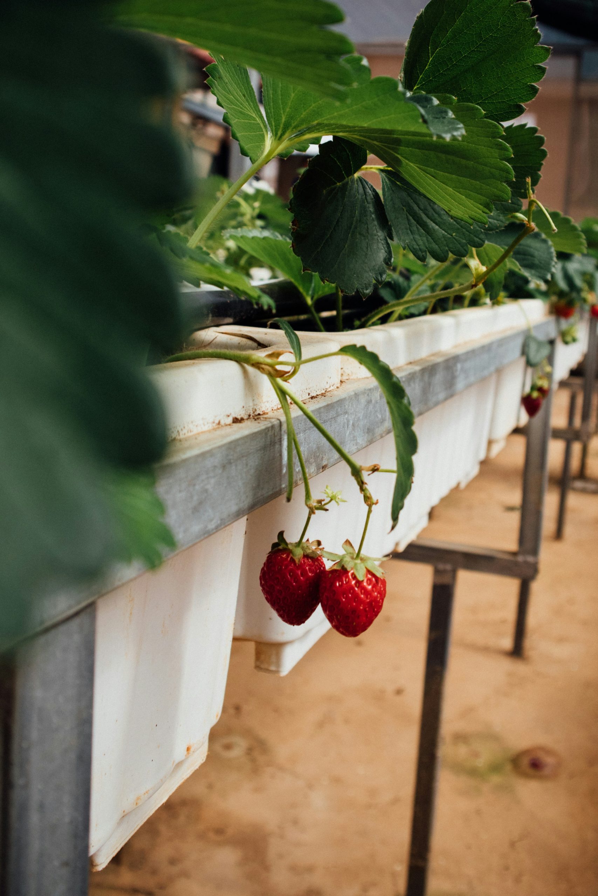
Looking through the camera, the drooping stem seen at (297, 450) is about 59.2 centimeters away.
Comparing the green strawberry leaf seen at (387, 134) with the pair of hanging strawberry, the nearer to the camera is the green strawberry leaf.
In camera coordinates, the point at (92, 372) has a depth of 33.4 centimeters.
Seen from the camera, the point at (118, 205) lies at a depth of 33.9 centimeters.
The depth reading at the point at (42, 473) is 33.3 centimeters.
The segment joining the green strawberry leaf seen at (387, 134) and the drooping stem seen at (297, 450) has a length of 15.6 centimeters.
